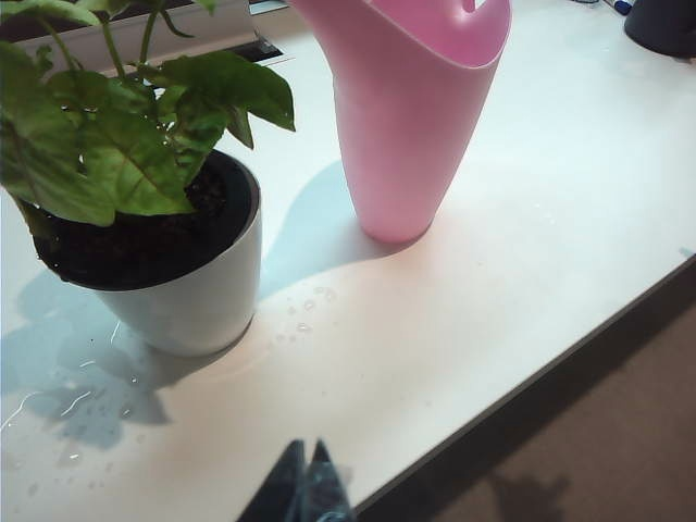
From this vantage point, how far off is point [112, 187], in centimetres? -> 21
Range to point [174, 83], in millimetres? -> 267
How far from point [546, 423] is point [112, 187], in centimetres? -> 113
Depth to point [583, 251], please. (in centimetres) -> 49
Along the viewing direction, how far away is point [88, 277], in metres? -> 0.28
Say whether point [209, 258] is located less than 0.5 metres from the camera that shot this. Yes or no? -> Yes
